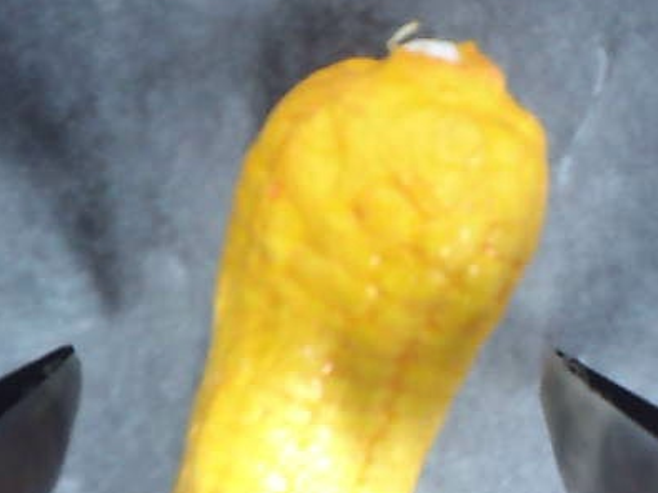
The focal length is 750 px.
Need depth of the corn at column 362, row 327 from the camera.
98 mm
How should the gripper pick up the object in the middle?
Close gently on both sides.
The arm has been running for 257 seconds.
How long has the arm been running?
257 seconds
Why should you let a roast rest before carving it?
Resting helps the meat keep its juices when it is cut.
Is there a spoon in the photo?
No, there isn't.
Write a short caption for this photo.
Bumpy yellow object between gripper fingers
